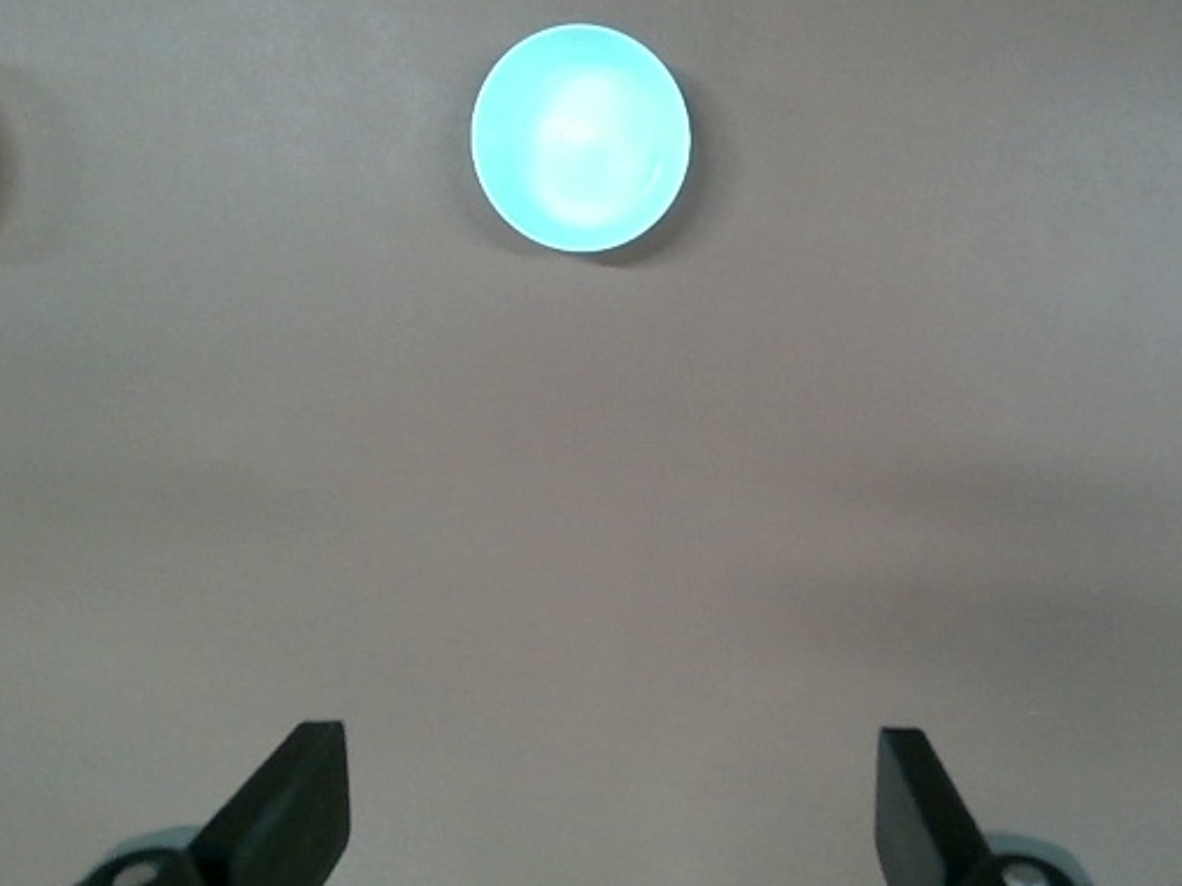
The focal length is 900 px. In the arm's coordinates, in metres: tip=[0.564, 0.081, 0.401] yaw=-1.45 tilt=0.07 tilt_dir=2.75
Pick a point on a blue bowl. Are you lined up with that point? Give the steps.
Blue bowl: pixel (585, 136)
Where the gripper would land: (677, 403)
Gap right in the image ≈ -0.052 m
Gap up in the image ≈ 0.160 m
Image right, in the arm's axes = (cos(yaw), sin(yaw)) = (cos(-1.45), sin(-1.45)) = (0.121, -0.993)
Image up, in the arm's axes = (-sin(yaw), cos(yaw)) = (0.993, 0.121)
Move = gap right × image right + gap up × image up = -0.052 × (0.121, -0.993) + 0.160 × (0.993, 0.121) = (0.153, 0.071) m
Target = tip + move = (0.564, 0.081) + (0.153, 0.071) = (0.717, 0.152) m
Distance to move = √(0.153² + 0.071²) = 0.169 m
Lined up (within 0.02 m)? 0.169 ≥ 0.02, so no
